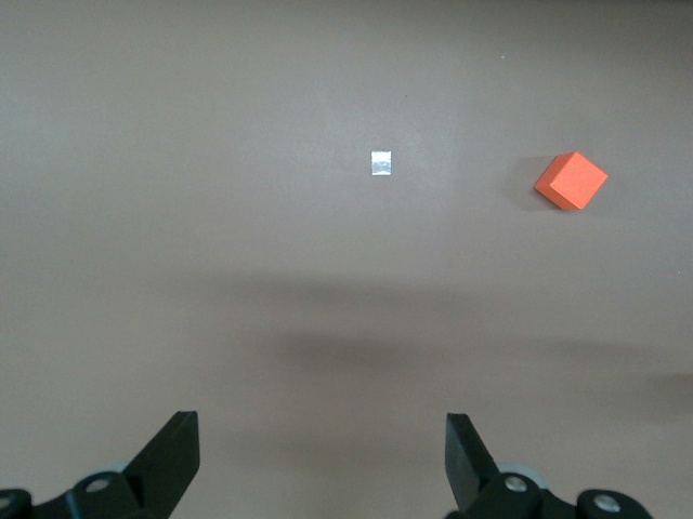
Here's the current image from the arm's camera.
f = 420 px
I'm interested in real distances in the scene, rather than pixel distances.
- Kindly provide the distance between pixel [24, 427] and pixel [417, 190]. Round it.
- roughly 65 centimeters
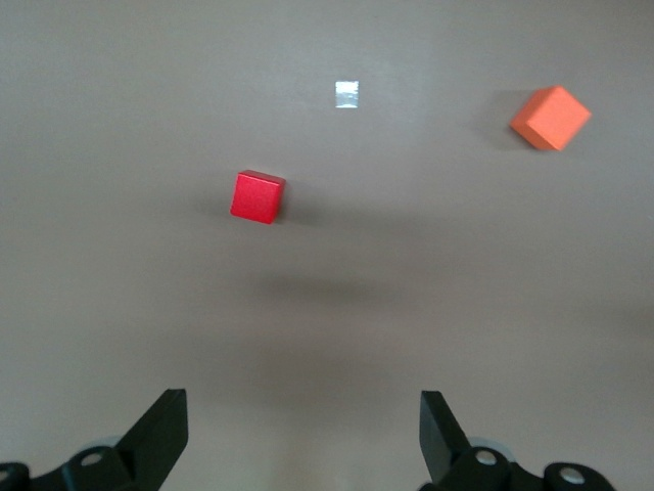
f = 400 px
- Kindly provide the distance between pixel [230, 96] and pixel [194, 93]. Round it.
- roughly 4 centimeters
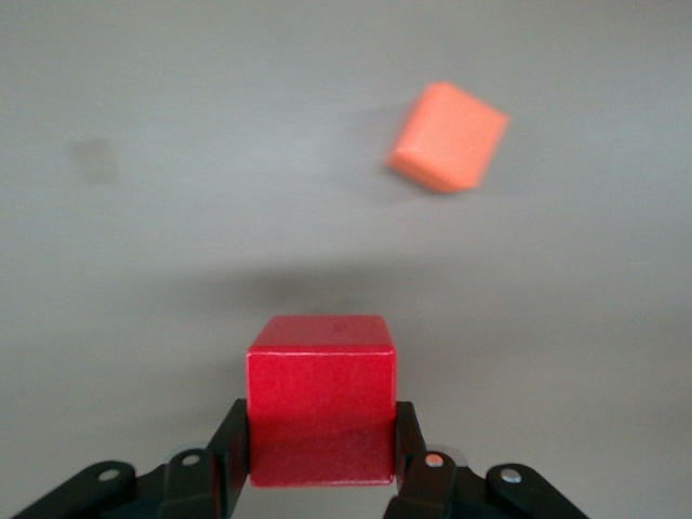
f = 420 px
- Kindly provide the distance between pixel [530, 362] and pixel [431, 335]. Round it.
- roughly 9 centimeters
